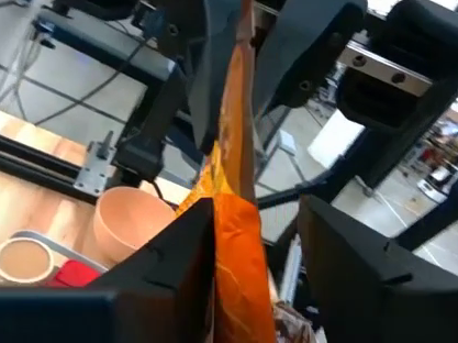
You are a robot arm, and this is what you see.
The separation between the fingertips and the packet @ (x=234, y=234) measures 26 mm.
